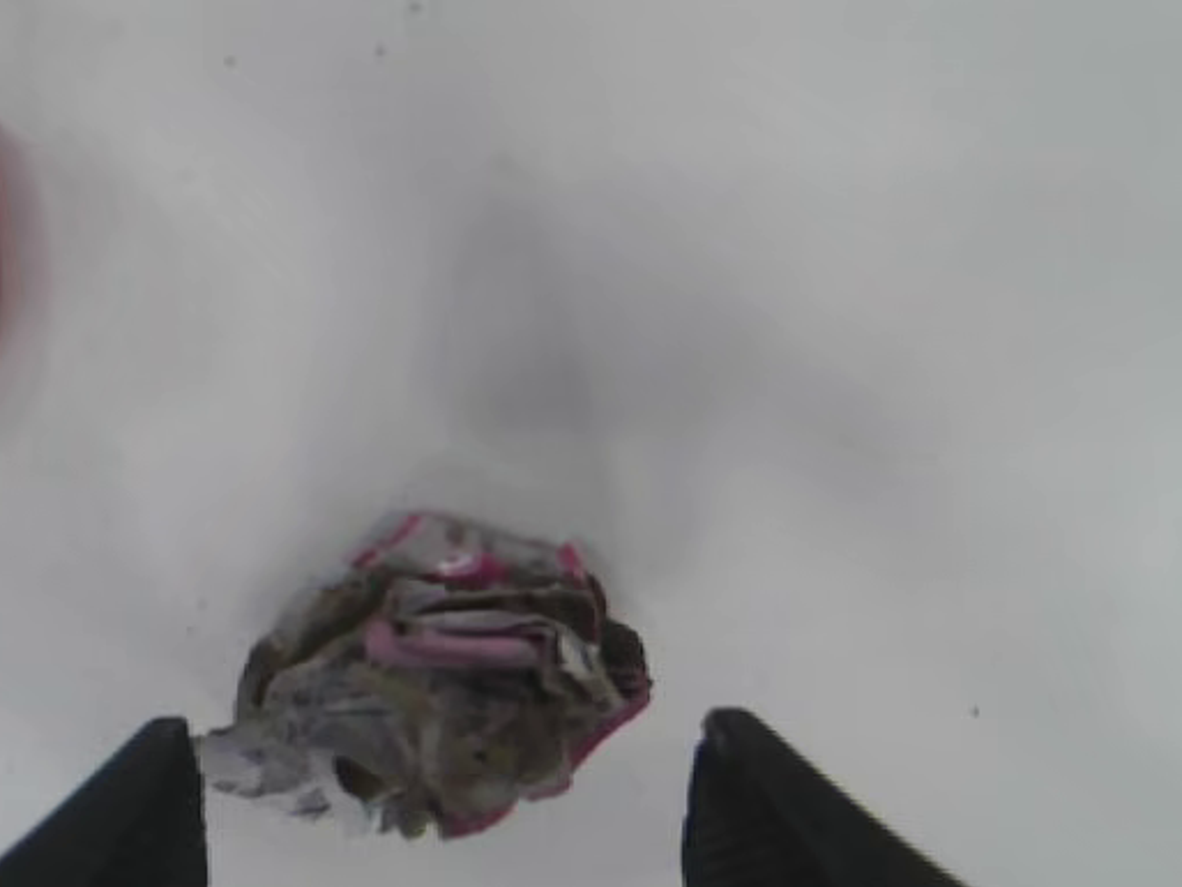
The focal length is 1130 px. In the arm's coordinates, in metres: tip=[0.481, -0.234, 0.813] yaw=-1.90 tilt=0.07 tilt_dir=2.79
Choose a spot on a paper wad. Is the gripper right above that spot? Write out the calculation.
Paper wad: at (429, 671)
Going straight down, the gripper lands at: (437, 745)
Error right in the picture ≈ -0.001 m
Error up in the picture ≈ 0.005 m
Picture right, in the arm's axes = (cos(yaw), sin(yaw)) = (cos(-1.90), sin(-1.90)) = (-0.323, -0.946)
Picture up, in the arm's axes = (-sin(yaw), cos(yaw)) = (0.946, -0.323)
Move = error right · picture right + error up · picture up = -0.001 · (-0.323, -0.946) + 0.005 · (0.946, -0.323) = (0.005, -0.001) m
Target = tip + move = (0.481, -0.234) + (0.005, -0.001) = (0.486, -0.235) m
Distance to move = √(0.005² + (-0.001)²) = 0.005 m
Lined up (within 0.02 m)? 0.005 < 0.02, so yes
